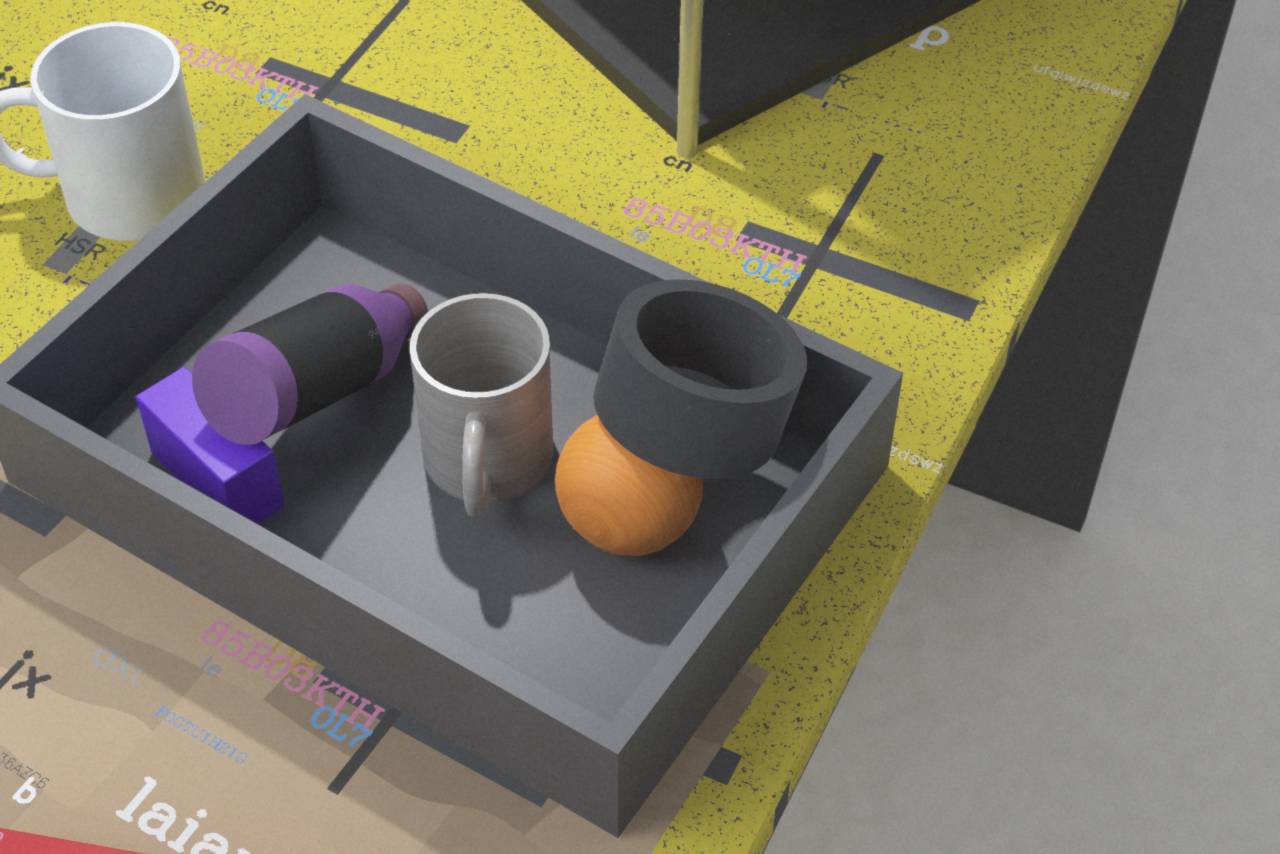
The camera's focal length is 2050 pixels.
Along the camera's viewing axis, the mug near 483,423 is 100.0 centimetres out.
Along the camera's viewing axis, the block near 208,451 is 102.0 centimetres out.
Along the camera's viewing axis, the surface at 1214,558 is 209.5 centimetres out.
